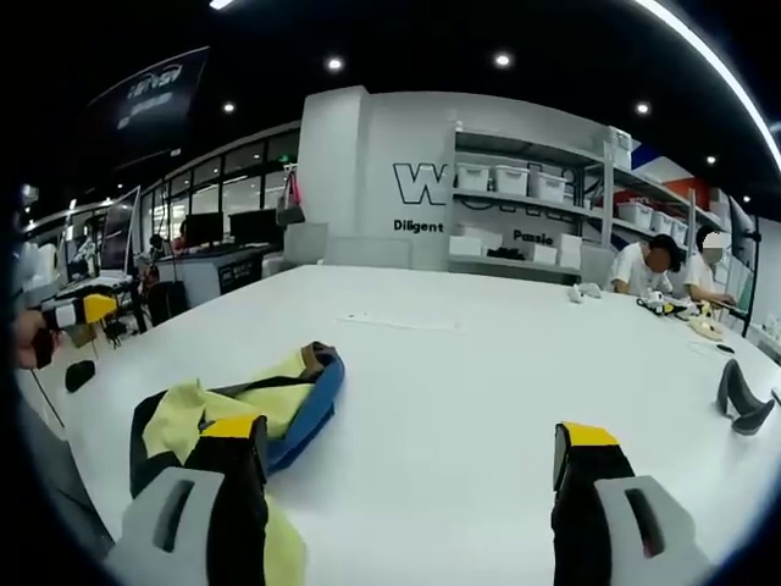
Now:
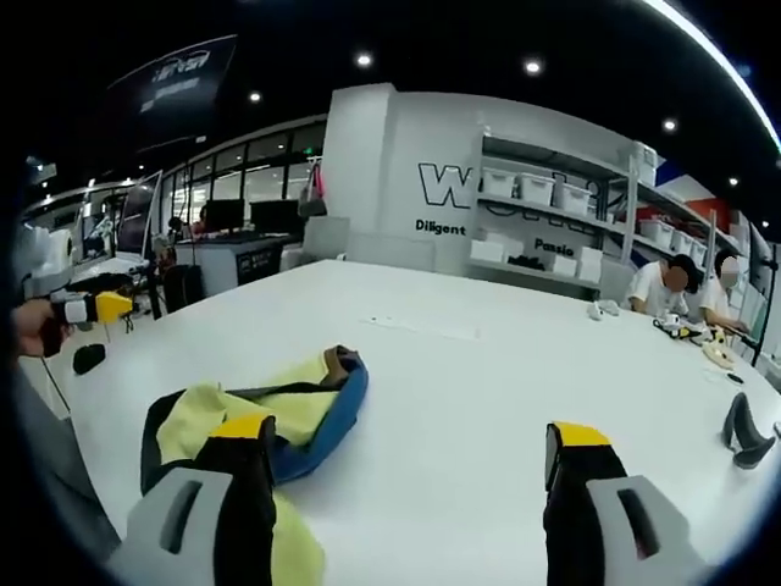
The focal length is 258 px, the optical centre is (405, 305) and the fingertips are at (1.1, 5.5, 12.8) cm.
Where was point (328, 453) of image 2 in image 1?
[304, 444]
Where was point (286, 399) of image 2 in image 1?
[263, 394]
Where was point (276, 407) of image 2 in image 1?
[254, 401]
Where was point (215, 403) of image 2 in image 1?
[195, 400]
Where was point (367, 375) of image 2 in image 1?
[344, 368]
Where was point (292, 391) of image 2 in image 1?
[268, 385]
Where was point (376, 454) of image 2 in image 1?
[355, 449]
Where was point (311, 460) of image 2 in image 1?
[287, 451]
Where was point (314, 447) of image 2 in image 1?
[289, 438]
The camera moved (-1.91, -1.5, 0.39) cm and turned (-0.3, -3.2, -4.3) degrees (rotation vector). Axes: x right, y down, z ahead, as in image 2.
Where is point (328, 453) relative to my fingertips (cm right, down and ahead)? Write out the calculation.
Match in image 1: (304, 444)
Lens distortion: too large to triangulate
Depth by eye ≈ 19.2 cm
Right of the camera ≈ -6.8 cm
Down from the camera ≈ 12.9 cm
From the fingertips = (right, down, depth) − fingertips = (-6.8, 12.9, 19.2) − (1.1, 5.5, 12.8) = (-7.9, 7.4, 6.4) cm
Would closing now pinch that exact spot? no
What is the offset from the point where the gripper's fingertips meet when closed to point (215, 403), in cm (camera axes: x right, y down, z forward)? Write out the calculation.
Match in image 1: (195, 400)
Lens distortion: too large to triangulate
Depth by eye ≈ 17.1 cm
Right of the camera ≈ -16.9 cm
Down from the camera ≈ 8.7 cm
From the fingertips = (right, down, depth) − fingertips = (-16.9, 8.7, 17.1) − (1.1, 5.5, 12.8) = (-18.0, 3.2, 4.3) cm
Would closing now pinch that exact spot? no
